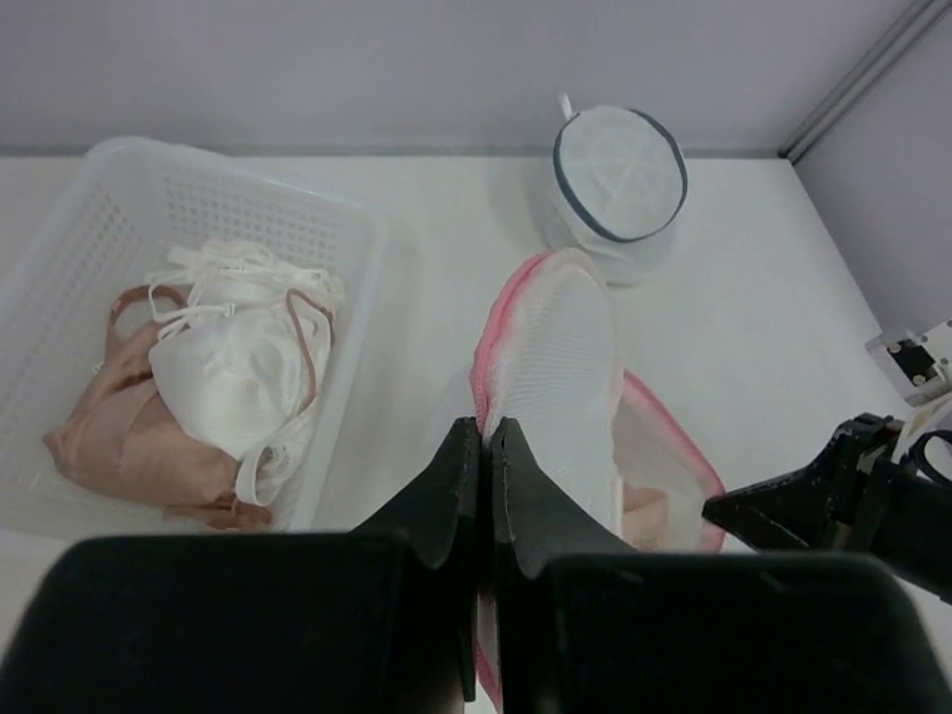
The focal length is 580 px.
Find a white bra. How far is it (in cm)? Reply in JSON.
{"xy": [240, 375], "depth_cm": 44.1}
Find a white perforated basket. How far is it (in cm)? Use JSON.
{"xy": [140, 197], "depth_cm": 53.1}
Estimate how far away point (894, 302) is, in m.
0.797
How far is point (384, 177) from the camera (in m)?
0.691
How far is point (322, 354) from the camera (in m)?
0.498
